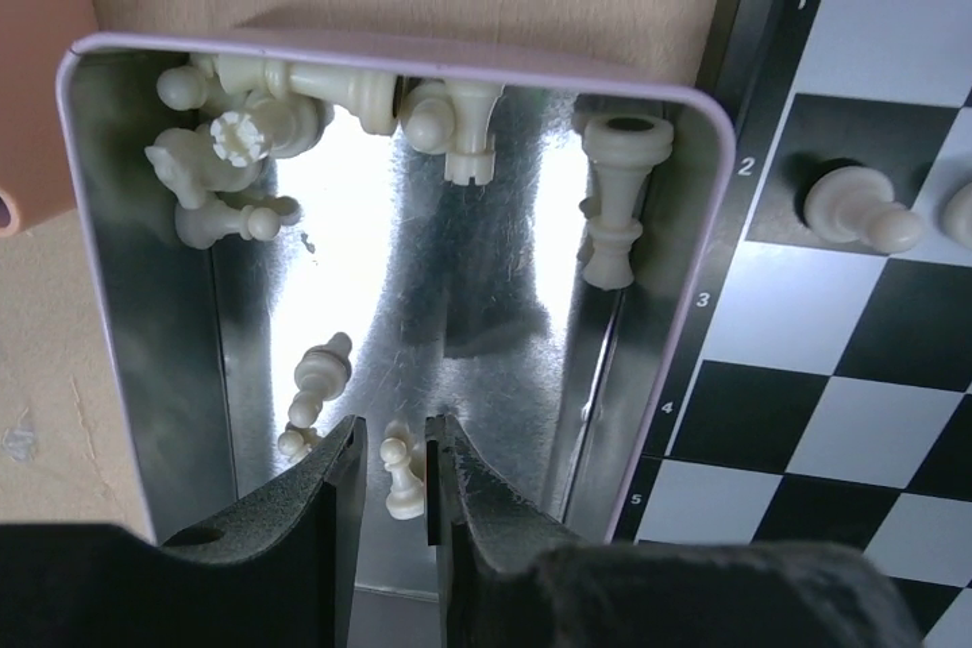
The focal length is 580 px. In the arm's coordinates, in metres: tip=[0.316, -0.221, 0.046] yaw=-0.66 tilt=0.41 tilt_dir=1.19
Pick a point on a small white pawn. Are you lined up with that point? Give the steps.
Small white pawn: at (323, 370)
Where the gripper would land: (418, 373)
Offset right in the picture ≈ -0.029 m
Offset up in the picture ≈ -0.001 m
Picture right, in the arm's axes = (cos(yaw), sin(yaw)) = (cos(-0.66), sin(-0.66)) = (0.790, -0.613)
Picture up, in the arm's axes = (-sin(yaw), cos(yaw)) = (0.613, 0.790)
Move = offset right × picture right + offset up × picture up = -0.029 × (0.790, -0.613) + (-0.001) × (0.613, 0.790) = (-0.024, 0.017) m
Target = tip + move = (0.316, -0.221) + (-0.024, 0.017) = (0.292, -0.204) m
Length of the move = √((-0.024)² + 0.017²) = 0.029 m
Lined up (within 0.02 m)? 0.029 ≥ 0.02, so no
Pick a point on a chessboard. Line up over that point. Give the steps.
Chessboard: at (820, 439)
Where the gripper would land: (418, 373)
Offset right in the picture ≈ 0.109 m
Offset up in the picture ≈ -0.004 m
Picture right, in the arm's axes = (cos(yaw), sin(yaw)) = (cos(-0.66), sin(-0.66)) = (0.790, -0.613)
Picture up, in the arm's axes = (-sin(yaw), cos(yaw)) = (0.613, 0.790)
Move = offset right × picture right + offset up × picture up = 0.109 × (0.790, -0.613) + (-0.004) × (0.613, 0.790) = (0.084, -0.070) m
Target = tip + move = (0.316, -0.221) + (0.084, -0.070) = (0.400, -0.291) m
Length of the move = √(0.084² + (-0.070)²) = 0.109 m
Lined up before the move (within 0.02 m)? 0.109 ≥ 0.02, so no
